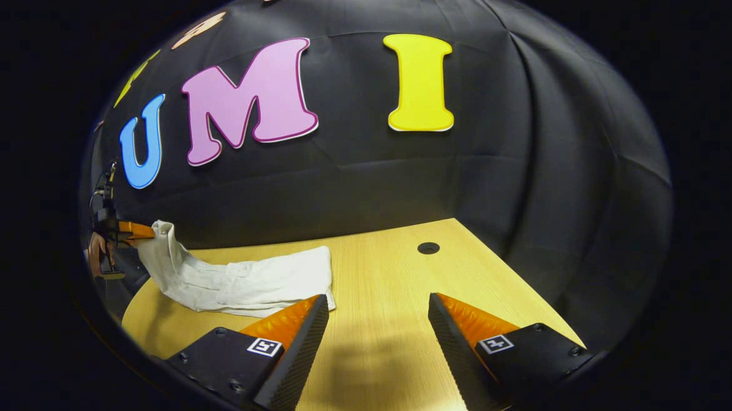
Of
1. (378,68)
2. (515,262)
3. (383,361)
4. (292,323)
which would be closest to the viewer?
(292,323)

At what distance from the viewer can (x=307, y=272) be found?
399mm

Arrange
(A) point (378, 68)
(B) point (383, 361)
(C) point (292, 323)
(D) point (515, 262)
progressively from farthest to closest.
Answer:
(D) point (515, 262) > (A) point (378, 68) > (B) point (383, 361) > (C) point (292, 323)

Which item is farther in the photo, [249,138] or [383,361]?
[249,138]

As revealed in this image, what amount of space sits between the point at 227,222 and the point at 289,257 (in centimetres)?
24.2

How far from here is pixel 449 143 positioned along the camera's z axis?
45.7cm

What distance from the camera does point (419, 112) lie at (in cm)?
41.0

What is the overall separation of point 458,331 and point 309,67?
21.02 inches

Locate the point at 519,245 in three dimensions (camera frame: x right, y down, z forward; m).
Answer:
(0.502, 0.146, 0.501)

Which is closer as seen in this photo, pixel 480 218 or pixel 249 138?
pixel 249 138

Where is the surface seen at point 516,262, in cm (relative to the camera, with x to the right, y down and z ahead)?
(51.1, 21.5, 51.3)

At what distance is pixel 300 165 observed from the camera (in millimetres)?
439

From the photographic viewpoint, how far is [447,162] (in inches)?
19.02

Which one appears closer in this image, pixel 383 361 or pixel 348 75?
pixel 383 361

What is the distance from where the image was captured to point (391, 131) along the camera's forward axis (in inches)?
16.90

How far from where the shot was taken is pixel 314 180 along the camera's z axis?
0.465 metres

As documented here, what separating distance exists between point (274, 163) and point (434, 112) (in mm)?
404

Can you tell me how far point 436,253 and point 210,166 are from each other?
614 millimetres

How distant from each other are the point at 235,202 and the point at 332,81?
422 mm

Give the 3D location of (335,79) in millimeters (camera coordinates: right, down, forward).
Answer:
(-70, -319, 358)

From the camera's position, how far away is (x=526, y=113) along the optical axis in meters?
0.386

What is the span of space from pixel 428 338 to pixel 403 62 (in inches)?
24.35

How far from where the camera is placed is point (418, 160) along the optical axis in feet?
1.551
